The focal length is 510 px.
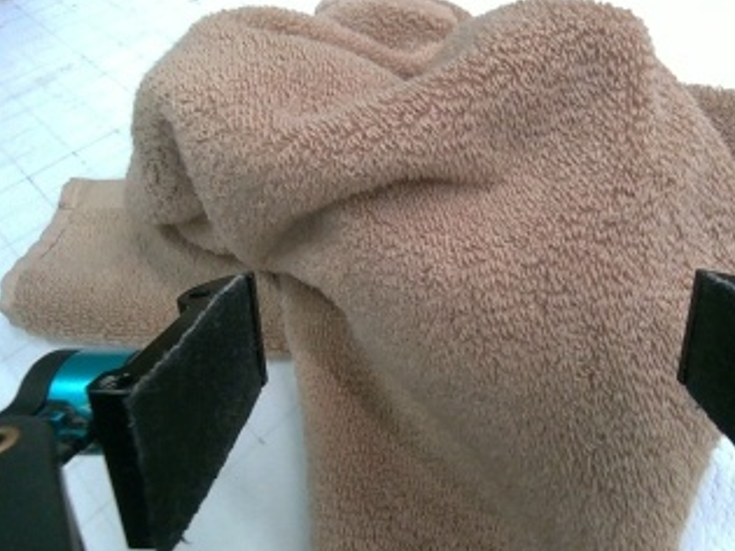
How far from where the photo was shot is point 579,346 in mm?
105

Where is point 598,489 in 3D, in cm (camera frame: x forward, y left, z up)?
(10.5, -5.0, -4.6)

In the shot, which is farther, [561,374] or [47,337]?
[47,337]

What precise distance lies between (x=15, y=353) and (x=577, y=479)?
204 mm

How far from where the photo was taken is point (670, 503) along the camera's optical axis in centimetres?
10.3

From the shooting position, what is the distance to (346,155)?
118 millimetres

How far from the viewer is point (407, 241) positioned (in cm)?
12.1

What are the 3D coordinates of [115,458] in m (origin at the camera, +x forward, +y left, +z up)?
(0.064, 0.030, -0.022)

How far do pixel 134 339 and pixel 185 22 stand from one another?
250 mm

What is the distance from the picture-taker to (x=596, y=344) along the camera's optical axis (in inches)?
4.10

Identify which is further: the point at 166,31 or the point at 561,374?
the point at 166,31

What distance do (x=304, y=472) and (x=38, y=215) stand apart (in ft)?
0.59

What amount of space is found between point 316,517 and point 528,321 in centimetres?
8.5

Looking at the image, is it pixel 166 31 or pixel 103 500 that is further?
pixel 166 31

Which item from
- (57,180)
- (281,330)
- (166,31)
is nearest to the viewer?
(281,330)

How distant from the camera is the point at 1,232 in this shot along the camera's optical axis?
0.804ft

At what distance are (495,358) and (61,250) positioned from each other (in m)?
0.19

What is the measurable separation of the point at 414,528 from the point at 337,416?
0.04 meters

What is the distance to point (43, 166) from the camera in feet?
0.89

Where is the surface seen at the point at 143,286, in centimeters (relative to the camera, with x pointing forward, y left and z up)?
(20.5, 8.6, -0.4)

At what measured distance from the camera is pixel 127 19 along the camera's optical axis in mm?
359

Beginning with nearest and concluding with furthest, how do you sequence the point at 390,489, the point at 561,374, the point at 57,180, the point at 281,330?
the point at 561,374 < the point at 390,489 < the point at 281,330 < the point at 57,180

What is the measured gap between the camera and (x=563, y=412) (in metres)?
0.11
